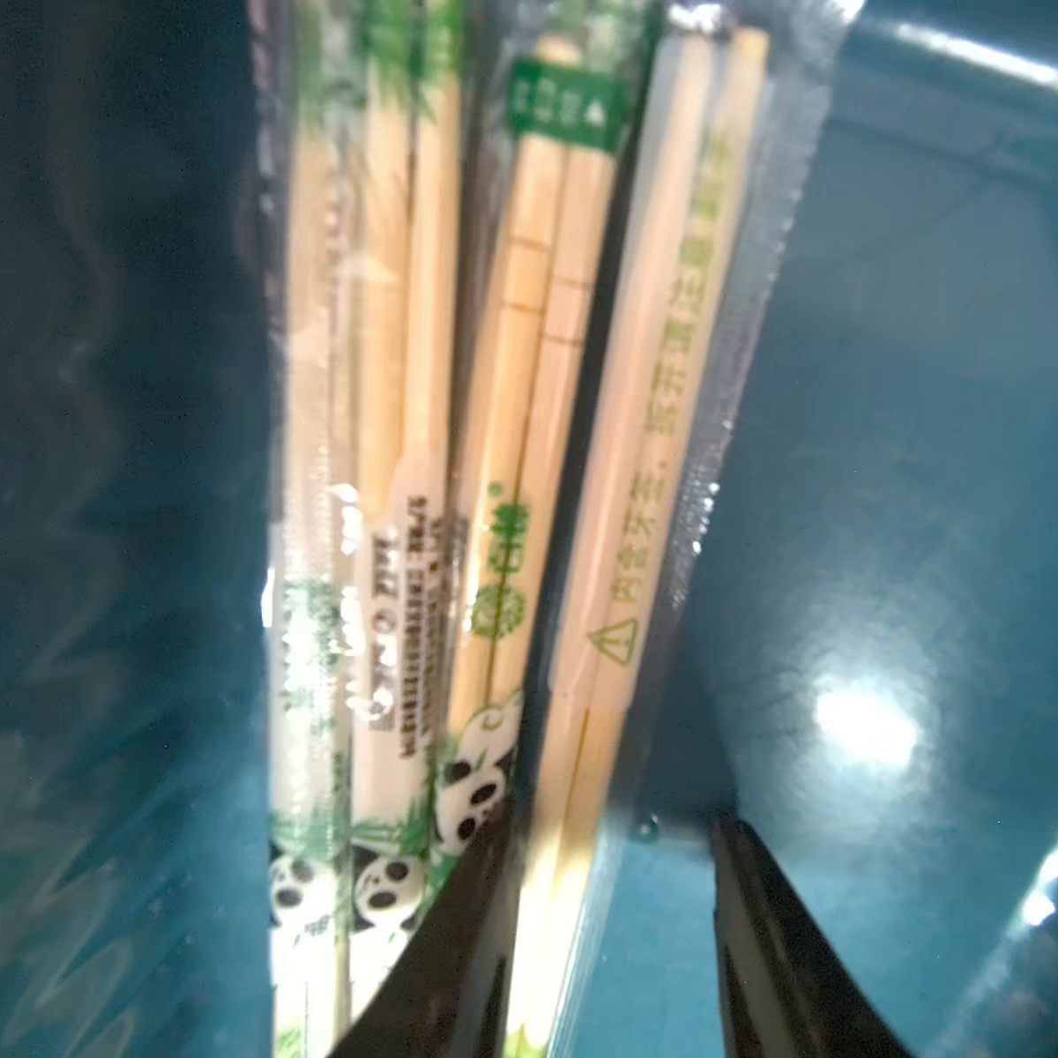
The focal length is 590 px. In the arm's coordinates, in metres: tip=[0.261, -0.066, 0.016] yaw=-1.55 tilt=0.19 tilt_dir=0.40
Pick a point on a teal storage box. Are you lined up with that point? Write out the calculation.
Teal storage box: at (1042, 459)
Spot straight below the gripper: (610, 835)
Error right in the image ≈ 0.055 m
Error up in the image ≈ 0.061 m
Image right, in the arm's axes = (cos(yaw), sin(yaw)) = (cos(-1.55), sin(-1.55)) = (0.021, -1.000)
Image up, in the arm's axes = (-sin(yaw), cos(yaw)) = (1.000, 0.021)
Move = error right × image right + error up × image up = 0.055 × (0.021, -1.000) + 0.061 × (1.000, 0.021) = (0.062, -0.054) m
New position = tip + move = (0.261, -0.066) + (0.062, -0.054) = (0.323, -0.120) m
Distance to move = √(0.062² + (-0.054)²) = 0.082 m
Lined up (within 0.02 m)? 0.082 ≥ 0.02, so no
